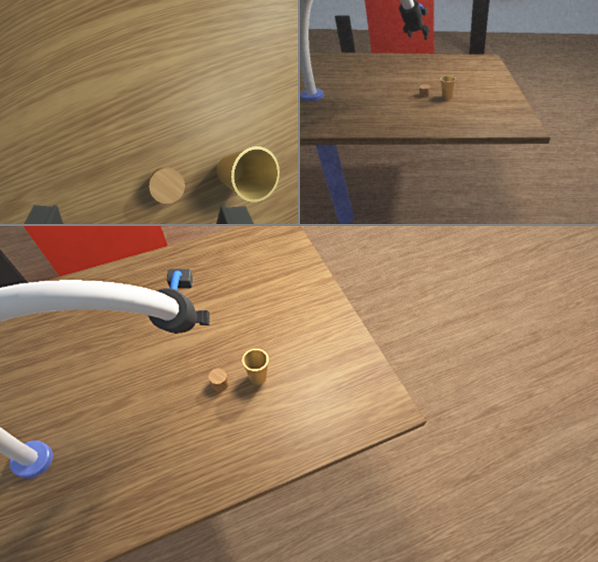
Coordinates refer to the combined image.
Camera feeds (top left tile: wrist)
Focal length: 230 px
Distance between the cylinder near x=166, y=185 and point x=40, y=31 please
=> Roughly 0.345 m.
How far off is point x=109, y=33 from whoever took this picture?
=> It's roughly 0.369 m from the lens.
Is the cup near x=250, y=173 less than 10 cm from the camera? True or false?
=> false
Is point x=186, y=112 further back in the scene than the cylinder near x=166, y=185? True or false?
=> true
